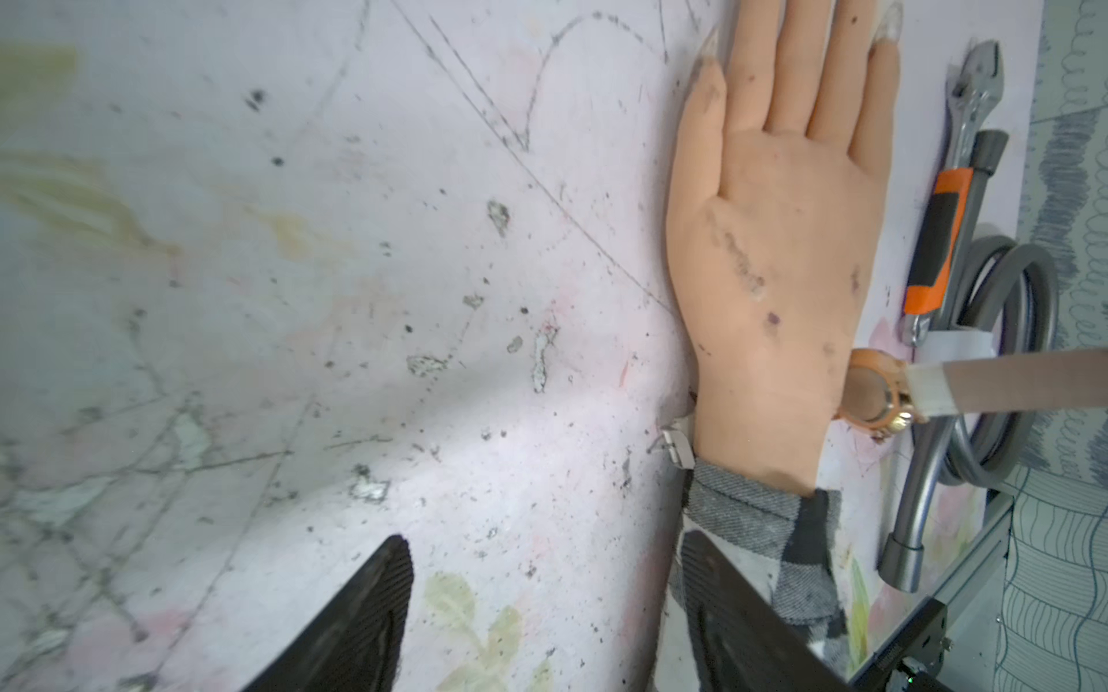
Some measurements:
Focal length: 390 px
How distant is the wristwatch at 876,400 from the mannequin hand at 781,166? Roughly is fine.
approx. 10 centimetres
